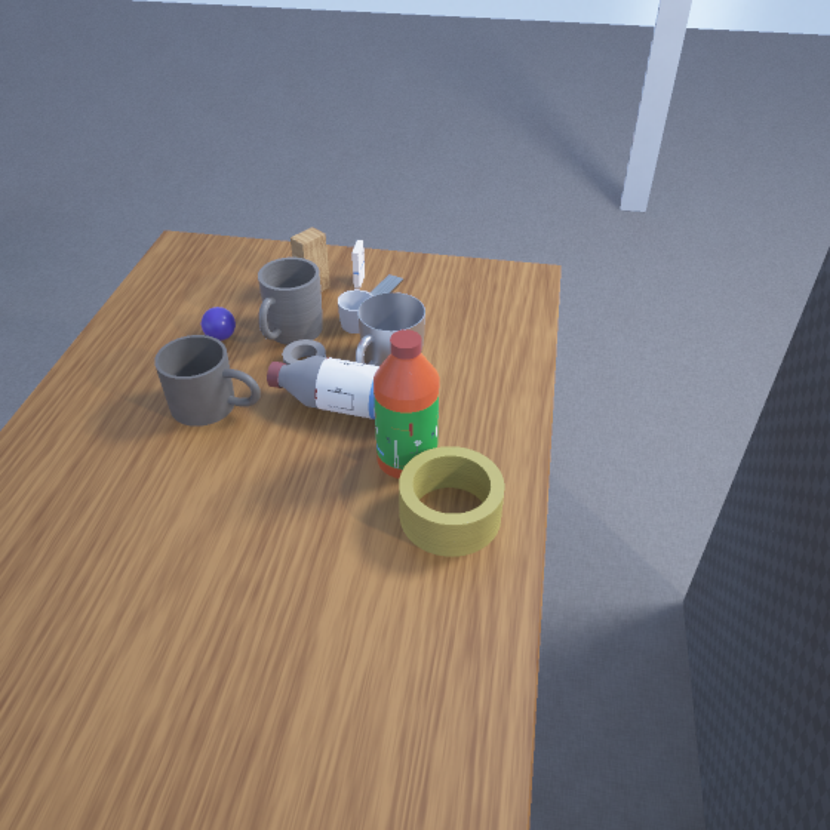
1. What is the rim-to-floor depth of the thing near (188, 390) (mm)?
69 millimetres
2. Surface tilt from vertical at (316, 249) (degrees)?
0°
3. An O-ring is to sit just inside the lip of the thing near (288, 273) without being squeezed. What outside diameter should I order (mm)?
67 millimetres
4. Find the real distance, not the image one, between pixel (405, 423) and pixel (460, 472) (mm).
81 millimetres
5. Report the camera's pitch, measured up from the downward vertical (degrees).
47°
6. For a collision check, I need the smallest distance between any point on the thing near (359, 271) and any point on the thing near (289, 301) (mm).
82 millimetres
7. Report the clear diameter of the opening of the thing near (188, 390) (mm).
71 millimetres
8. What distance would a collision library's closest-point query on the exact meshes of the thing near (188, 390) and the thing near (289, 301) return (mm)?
69 millimetres
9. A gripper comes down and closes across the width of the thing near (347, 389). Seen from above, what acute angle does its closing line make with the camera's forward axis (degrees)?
15°
